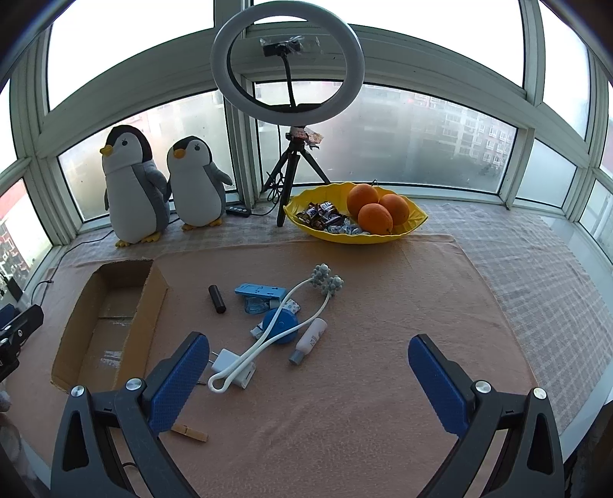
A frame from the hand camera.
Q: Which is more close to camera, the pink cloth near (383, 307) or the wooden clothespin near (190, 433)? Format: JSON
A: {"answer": "wooden clothespin"}
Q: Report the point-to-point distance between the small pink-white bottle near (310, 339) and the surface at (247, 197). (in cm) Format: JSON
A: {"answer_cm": 40.2}
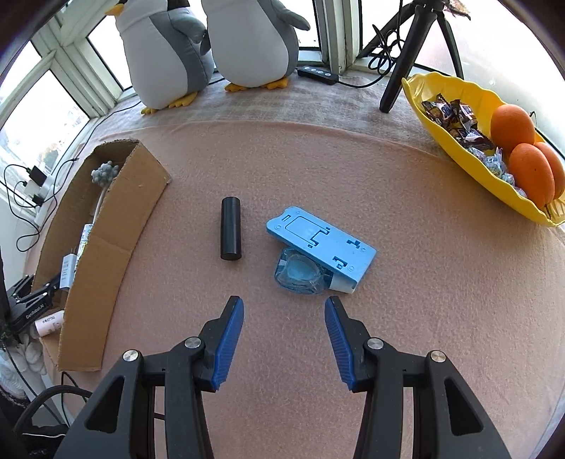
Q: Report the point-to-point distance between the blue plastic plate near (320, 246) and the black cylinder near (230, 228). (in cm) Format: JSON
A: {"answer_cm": 7.1}
